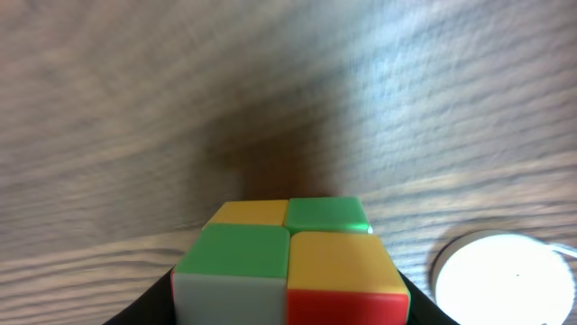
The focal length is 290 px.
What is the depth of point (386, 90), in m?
0.119
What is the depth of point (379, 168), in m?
0.125
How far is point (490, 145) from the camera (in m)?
0.119
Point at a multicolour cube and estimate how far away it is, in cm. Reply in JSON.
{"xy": [257, 276], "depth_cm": 6.3}
